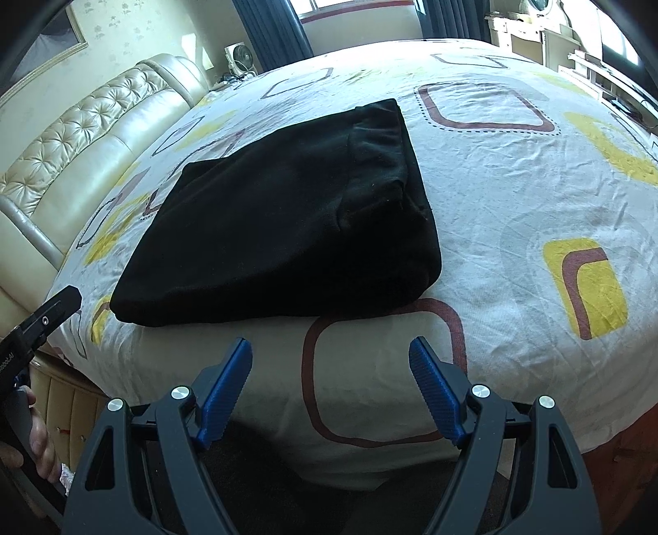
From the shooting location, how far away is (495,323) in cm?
12.7

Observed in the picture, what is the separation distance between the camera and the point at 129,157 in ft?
2.677

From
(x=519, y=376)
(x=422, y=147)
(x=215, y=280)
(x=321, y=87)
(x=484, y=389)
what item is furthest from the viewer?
(x=321, y=87)

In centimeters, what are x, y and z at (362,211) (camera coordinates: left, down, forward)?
(-1.8, -3.5, 13.3)

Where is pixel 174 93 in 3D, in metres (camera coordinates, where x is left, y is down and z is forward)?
(0.926, -1.098, 1.010)

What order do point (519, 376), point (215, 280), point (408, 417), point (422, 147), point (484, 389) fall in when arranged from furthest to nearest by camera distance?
1. point (422, 147)
2. point (215, 280)
3. point (408, 417)
4. point (519, 376)
5. point (484, 389)

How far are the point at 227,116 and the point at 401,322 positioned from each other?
77.4 centimetres

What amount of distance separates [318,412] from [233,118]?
702mm

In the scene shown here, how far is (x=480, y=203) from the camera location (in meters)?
0.179

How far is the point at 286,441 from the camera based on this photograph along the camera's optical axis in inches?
6.31

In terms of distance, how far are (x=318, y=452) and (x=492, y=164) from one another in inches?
11.47

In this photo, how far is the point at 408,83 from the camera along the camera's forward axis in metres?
0.360

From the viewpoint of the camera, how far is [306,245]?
14.4 centimetres

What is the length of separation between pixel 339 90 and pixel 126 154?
105.4 cm

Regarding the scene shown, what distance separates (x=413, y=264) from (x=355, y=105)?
0.333m

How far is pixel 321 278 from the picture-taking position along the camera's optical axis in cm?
14.9

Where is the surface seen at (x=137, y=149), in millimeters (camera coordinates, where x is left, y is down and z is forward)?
(926, -612, 849)

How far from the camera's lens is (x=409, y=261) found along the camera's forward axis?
0.452 ft

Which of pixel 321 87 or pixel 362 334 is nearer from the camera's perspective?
pixel 362 334

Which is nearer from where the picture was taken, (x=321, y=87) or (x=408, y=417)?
(x=408, y=417)

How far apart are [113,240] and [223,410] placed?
53.4cm

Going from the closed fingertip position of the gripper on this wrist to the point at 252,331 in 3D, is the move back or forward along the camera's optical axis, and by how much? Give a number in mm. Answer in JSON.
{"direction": "forward", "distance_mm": 49}

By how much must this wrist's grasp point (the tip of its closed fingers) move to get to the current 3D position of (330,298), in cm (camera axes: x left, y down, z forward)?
(0.0, -2.3, 2.0)

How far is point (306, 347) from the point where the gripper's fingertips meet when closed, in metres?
0.037

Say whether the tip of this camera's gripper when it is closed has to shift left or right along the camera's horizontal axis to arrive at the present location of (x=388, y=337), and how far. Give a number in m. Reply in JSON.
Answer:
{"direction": "right", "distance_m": 0.035}

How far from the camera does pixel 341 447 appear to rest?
14.8 centimetres
